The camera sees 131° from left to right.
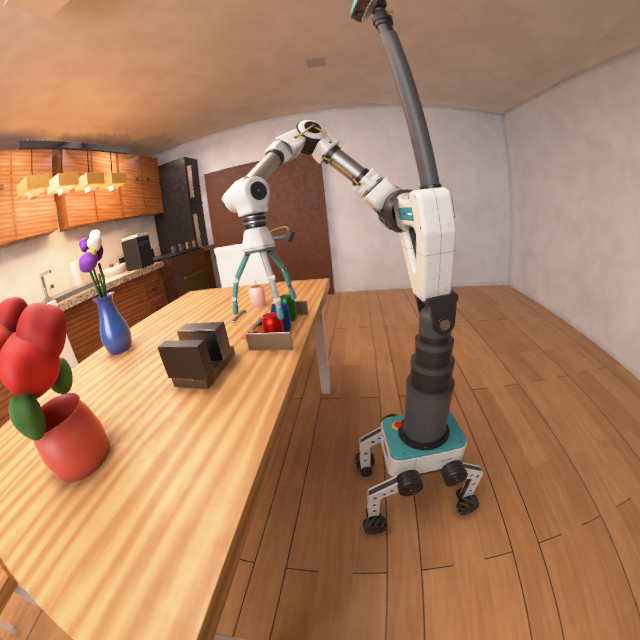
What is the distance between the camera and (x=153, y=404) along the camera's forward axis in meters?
0.63

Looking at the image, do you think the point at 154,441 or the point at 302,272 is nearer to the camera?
the point at 154,441

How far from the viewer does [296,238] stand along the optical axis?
12.391 ft

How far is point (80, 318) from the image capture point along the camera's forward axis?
1729 mm

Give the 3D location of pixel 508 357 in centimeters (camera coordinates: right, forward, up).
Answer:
(156.3, 193.5, -31.1)

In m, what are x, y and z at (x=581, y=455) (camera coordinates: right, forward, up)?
(1.424, 0.908, -0.738)

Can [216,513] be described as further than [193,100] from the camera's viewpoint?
No

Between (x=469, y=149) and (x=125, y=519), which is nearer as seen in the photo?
(x=125, y=519)

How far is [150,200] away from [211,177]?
963mm

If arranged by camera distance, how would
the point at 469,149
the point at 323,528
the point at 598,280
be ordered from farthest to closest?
the point at 469,149 > the point at 598,280 > the point at 323,528

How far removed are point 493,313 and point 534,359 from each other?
1052 millimetres

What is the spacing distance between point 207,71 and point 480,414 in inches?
134.34

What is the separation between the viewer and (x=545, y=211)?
8.004 feet

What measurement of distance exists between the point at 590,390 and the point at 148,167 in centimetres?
546.2

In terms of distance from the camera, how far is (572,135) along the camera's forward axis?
5.076 ft

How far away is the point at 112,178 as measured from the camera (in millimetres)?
2070

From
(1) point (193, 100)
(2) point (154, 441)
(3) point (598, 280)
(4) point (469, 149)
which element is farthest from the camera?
(4) point (469, 149)

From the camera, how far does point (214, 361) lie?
77.3 cm

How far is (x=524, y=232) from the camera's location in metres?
3.03

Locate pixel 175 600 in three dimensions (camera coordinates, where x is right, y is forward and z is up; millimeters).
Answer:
(-191, 197, -371)

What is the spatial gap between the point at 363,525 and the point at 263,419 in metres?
0.76

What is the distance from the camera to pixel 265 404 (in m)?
0.62

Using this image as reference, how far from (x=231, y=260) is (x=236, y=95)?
77.27 inches
